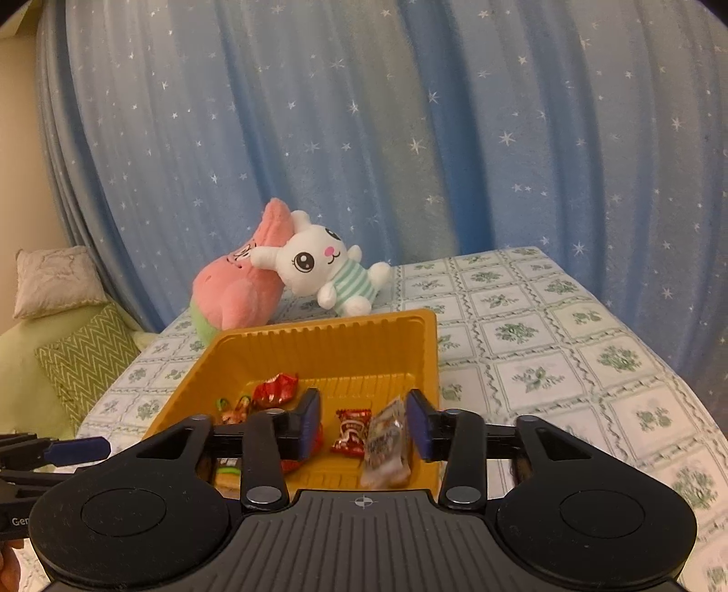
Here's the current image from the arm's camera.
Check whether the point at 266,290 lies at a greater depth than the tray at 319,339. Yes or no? yes
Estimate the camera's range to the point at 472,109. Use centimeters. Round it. About 56 centimeters.
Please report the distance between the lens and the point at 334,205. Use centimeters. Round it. I'd say 74 centimeters.
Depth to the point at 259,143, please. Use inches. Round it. The depth is 30 inches.
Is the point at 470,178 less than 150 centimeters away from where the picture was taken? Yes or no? yes
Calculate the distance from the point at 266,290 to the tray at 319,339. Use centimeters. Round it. approx 15 centimeters
